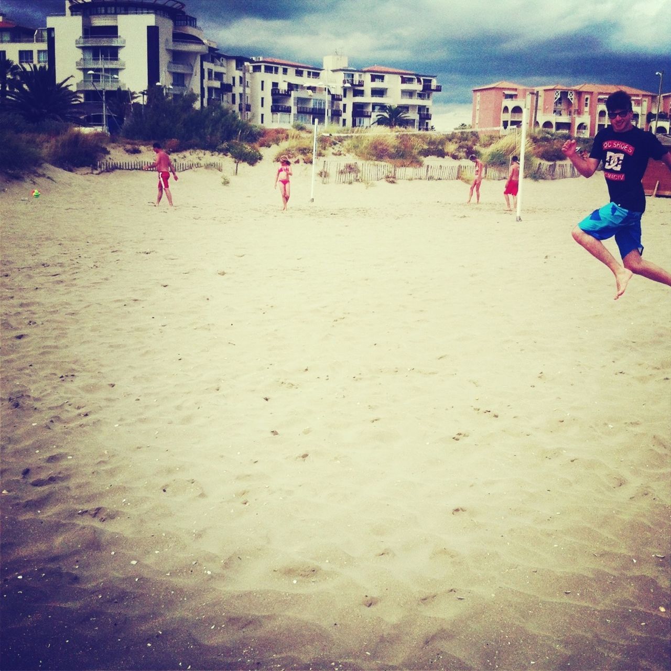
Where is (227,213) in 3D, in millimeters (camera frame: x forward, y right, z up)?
(18750, -3217, 3622)

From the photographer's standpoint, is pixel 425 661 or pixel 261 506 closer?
pixel 425 661

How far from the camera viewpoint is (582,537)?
407cm

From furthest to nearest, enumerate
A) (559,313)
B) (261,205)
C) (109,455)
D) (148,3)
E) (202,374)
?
(148,3) > (261,205) > (559,313) > (202,374) > (109,455)

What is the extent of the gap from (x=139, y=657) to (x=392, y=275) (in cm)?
830

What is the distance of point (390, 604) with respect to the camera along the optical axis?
11.0ft

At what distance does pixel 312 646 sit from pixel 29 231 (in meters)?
12.9

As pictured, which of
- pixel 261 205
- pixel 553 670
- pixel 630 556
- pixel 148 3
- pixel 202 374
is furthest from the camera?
pixel 148 3

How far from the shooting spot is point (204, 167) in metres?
28.8

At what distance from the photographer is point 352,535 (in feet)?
13.0

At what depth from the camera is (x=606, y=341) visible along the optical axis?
7766 millimetres

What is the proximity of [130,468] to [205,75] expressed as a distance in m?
69.4

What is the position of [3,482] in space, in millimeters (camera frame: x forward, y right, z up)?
(4418, -2322, -1026)

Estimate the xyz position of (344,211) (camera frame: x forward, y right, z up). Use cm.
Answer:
(2022, 29, 397)

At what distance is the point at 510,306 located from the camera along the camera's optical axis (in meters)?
8.98

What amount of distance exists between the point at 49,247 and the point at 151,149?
810 inches

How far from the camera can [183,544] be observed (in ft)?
12.6

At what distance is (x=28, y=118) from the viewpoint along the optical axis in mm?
35125

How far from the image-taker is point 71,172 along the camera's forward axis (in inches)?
934

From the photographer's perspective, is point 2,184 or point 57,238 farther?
point 2,184

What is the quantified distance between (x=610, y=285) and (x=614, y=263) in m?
5.52

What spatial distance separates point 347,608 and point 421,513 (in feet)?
3.53

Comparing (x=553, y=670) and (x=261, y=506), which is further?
(x=261, y=506)
